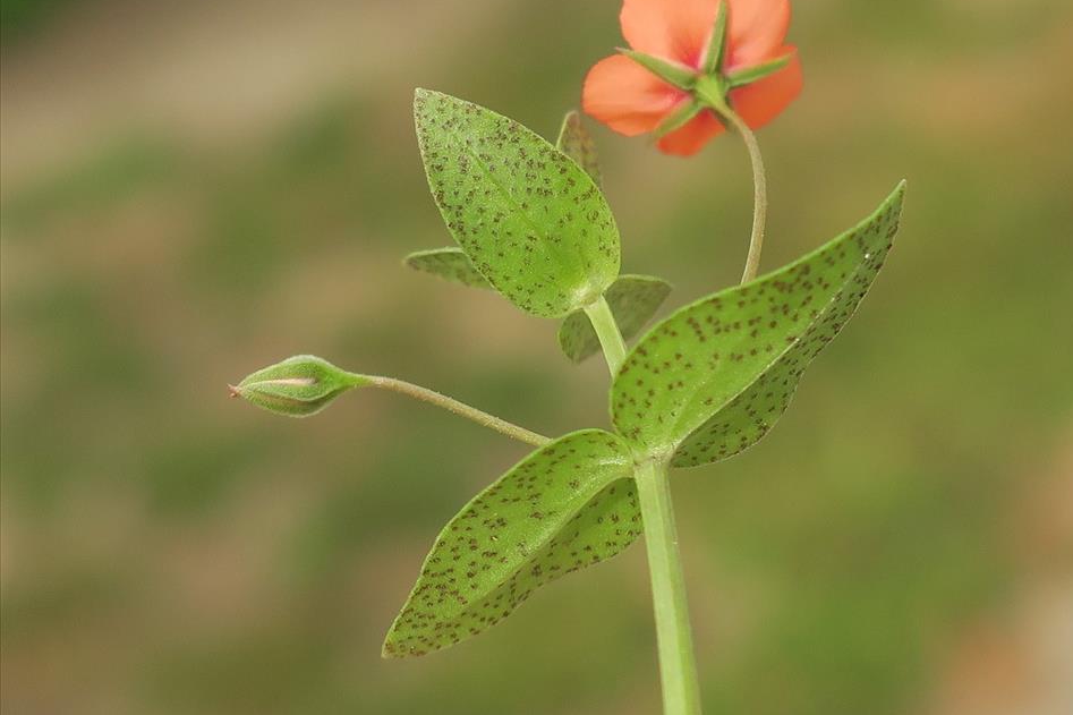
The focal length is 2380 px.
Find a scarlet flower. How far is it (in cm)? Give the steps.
Pixel: (695, 58)
Opposite edges: (586, 110), (790, 11)
Apparent size = sqrt((790 - 586)**2 + (110 - 11)**2) = 227 px
True size ~ 1.3 cm
Depth = focal length * true size / apparent size = 2380 * 1.3 / 227 = 13.6 cm
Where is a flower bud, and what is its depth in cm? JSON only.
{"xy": [295, 385], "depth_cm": 13.6}
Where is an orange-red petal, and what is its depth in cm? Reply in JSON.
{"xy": [627, 96], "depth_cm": 14.0}
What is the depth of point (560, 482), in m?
0.13
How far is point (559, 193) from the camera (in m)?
0.13
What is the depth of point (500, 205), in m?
0.13
